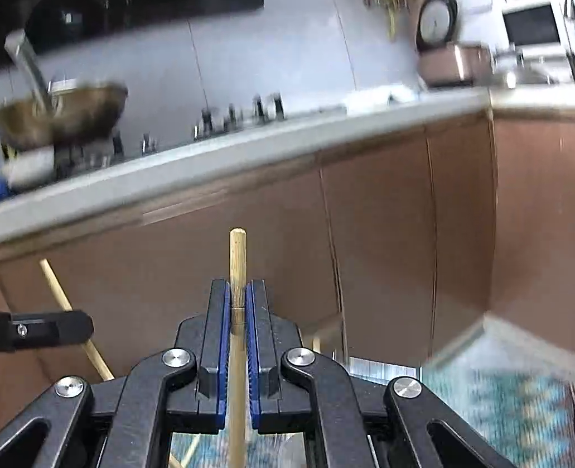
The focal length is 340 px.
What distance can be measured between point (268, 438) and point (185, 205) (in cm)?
34.8

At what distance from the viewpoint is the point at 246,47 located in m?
1.01

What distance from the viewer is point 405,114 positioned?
2.088 feet

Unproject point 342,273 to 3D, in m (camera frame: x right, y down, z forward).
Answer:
(0.107, 0.077, 0.664)

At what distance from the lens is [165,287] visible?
51.2cm

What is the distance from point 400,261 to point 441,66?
0.89 meters

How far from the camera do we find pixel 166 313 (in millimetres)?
523

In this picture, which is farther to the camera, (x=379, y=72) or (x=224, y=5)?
(x=379, y=72)

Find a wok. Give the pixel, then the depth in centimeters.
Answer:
(62, 117), 50.7 centimeters

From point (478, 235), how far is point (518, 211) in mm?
143

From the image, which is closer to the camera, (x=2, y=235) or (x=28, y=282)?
(x=2, y=235)

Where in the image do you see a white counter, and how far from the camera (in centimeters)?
[230,151], 49.6 centimeters

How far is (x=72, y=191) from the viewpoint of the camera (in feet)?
1.33

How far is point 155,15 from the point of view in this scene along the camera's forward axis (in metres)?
0.81

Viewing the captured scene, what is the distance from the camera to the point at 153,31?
0.87m

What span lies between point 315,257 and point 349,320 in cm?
18.1

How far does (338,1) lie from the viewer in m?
1.11

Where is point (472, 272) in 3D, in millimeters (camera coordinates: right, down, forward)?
(544, 121, 903)

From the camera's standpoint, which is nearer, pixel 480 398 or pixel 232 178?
pixel 480 398
